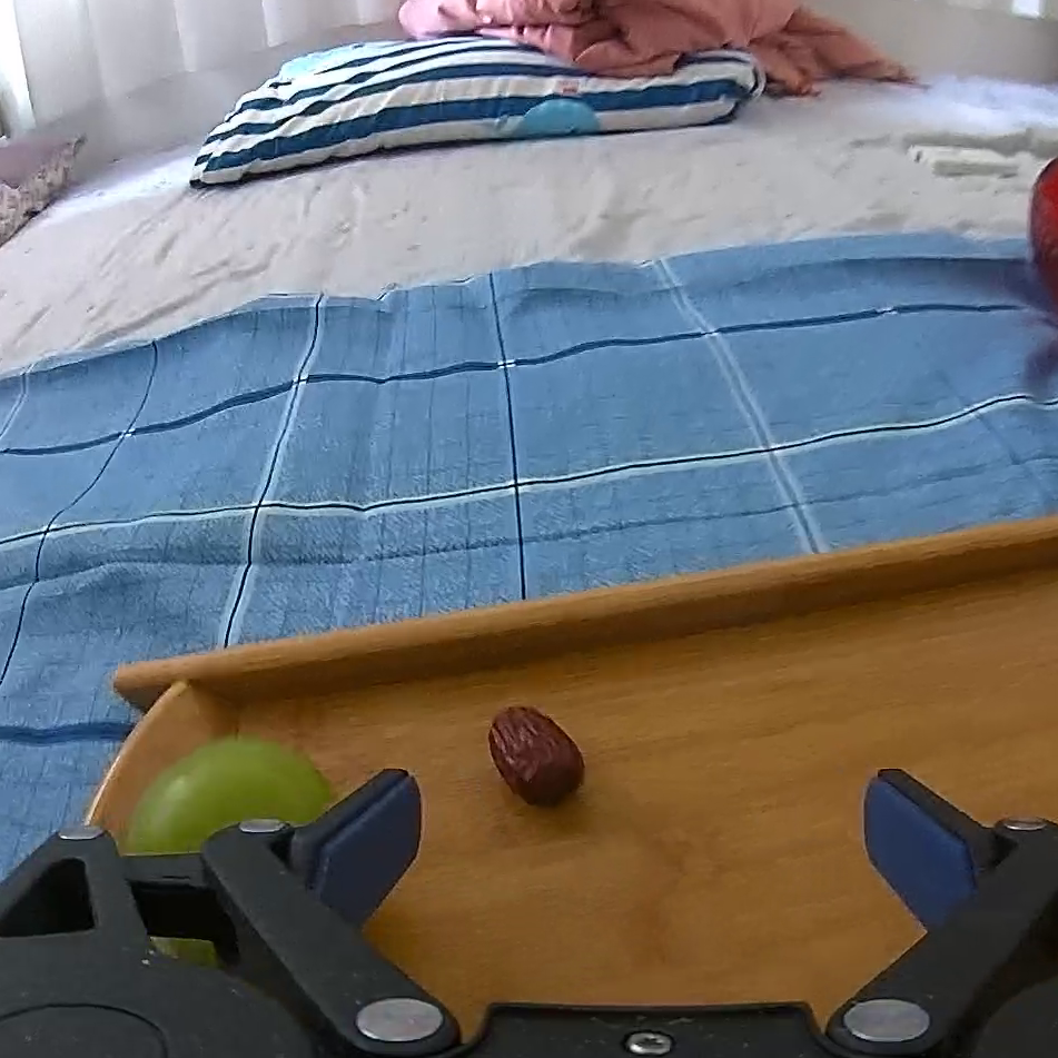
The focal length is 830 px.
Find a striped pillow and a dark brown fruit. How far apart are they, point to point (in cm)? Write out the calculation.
Striped pillow: pixel (352, 100), depth ≈ 83.1 cm
Dark brown fruit: pixel (537, 759), depth ≈ 21.4 cm
Offset across the image ≈ 70.0 cm
Depth offset = 83.1 - 21.4 = 61.7 cm
Total distance = √(offset across the image² + depth offset²) = √(70.0² + 61.7²) = 93.3 cm
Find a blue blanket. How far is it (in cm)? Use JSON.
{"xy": [277, 467], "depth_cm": 34.1}
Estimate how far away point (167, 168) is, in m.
1.00
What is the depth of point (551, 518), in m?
0.32
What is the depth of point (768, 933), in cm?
19.2
